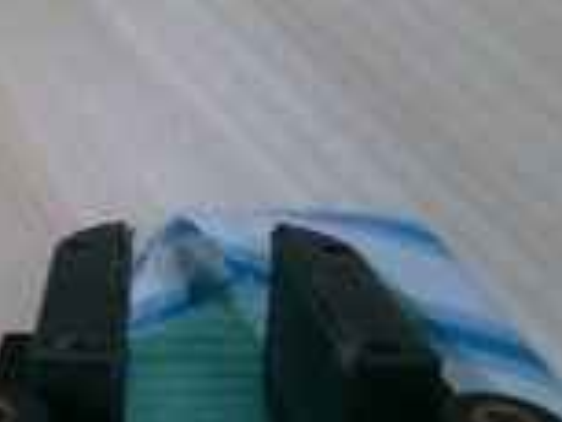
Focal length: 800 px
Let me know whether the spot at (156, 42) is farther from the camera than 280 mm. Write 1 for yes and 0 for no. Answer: 0
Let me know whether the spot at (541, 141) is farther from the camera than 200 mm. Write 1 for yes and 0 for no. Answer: 0
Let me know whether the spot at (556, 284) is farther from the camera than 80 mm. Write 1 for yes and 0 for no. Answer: 1
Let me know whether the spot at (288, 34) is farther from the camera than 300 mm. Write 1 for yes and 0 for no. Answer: 0
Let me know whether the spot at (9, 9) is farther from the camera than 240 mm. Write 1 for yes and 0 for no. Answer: 0
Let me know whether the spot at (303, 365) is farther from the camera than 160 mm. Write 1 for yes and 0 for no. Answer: 0
